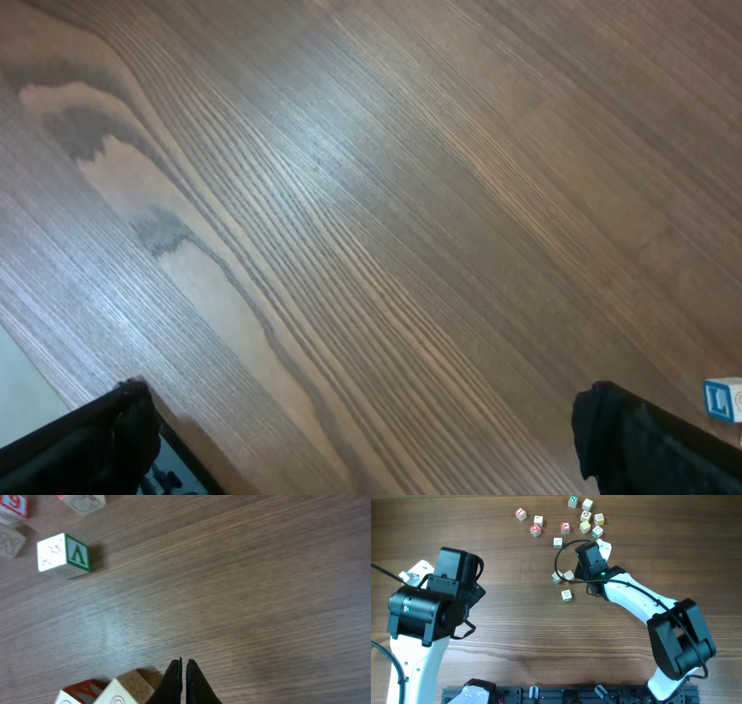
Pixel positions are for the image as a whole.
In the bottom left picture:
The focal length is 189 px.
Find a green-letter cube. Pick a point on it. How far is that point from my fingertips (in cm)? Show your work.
Where the fingertips would meet: at (183, 668), depth ≈ 9.5 cm
Green-letter cube: at (63, 553), depth ≈ 16.1 cm
Ahead = object depth − fingertip depth = 16.1 − 9.5 = 6.6 cm
Right of the fingertips ≈ -10.3 cm
Down from the fingertips ≈ -7.4 cm
Straight-line distance = √(ahead² + right² + down²) = √(6.6² + (-10.3)² + (-7.4)²) = 14.3 cm
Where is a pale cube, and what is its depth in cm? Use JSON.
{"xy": [125, 689], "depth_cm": 13.1}
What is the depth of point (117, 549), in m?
0.18
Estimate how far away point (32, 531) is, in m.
0.22
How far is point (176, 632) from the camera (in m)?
0.16
